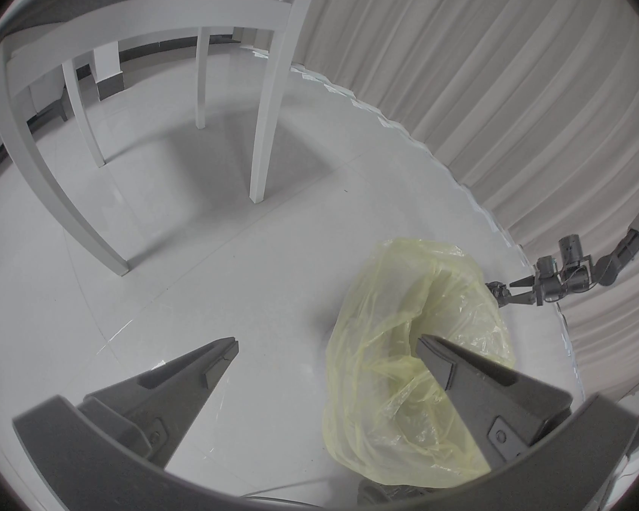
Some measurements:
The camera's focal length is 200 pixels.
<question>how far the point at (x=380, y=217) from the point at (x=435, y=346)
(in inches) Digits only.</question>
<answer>21.3</answer>
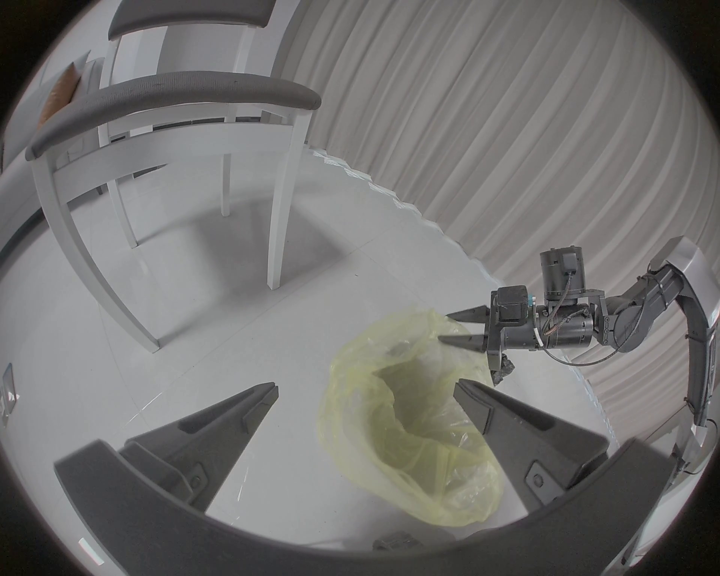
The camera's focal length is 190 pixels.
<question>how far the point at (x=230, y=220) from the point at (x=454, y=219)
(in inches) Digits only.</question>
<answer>46.1</answer>
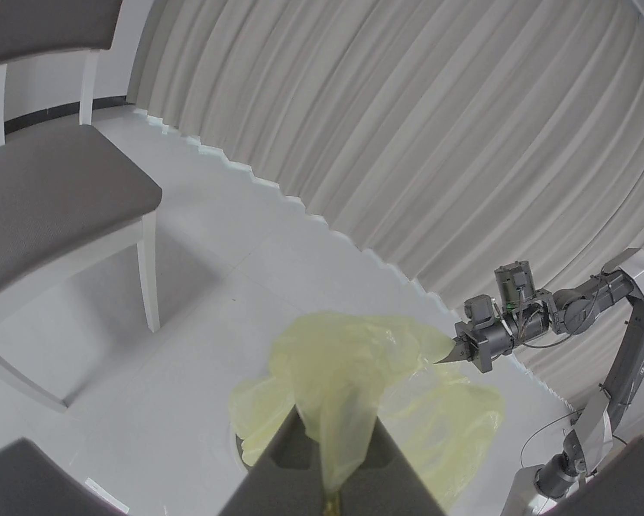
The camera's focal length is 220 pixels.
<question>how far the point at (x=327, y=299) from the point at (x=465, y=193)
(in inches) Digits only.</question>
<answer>37.2</answer>
